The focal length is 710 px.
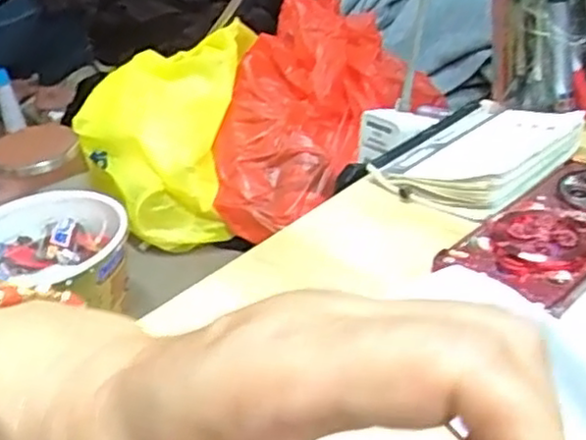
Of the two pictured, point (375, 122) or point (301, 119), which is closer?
point (375, 122)

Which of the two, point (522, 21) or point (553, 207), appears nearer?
point (553, 207)

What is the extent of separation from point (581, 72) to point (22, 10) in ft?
6.31

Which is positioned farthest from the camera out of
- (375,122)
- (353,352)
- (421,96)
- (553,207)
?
(421,96)

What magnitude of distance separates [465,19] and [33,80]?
187.3 centimetres

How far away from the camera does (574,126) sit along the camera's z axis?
50.3cm

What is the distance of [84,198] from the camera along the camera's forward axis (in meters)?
0.66

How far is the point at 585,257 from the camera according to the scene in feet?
1.31

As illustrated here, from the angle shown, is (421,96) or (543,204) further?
(421,96)

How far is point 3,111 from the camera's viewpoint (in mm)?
2224

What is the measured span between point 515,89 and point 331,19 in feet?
0.88

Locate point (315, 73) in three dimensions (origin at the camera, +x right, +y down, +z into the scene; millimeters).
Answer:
(24, -153, 738)

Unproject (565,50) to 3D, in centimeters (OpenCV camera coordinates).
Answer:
(20.3, -12.6, 52.2)

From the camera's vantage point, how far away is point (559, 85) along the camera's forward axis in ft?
1.81

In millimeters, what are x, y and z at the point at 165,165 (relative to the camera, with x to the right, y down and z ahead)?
(-130, -56, 728)

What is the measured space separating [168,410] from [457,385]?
2.34 inches

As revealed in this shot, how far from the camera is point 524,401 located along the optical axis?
4.87 inches

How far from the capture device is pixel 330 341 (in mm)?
136

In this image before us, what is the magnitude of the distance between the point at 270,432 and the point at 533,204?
1.135 feet

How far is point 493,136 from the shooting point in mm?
533

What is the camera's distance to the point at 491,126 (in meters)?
0.54

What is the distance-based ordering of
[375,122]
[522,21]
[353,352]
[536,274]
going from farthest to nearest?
[375,122], [522,21], [536,274], [353,352]

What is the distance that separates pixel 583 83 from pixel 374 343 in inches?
19.22
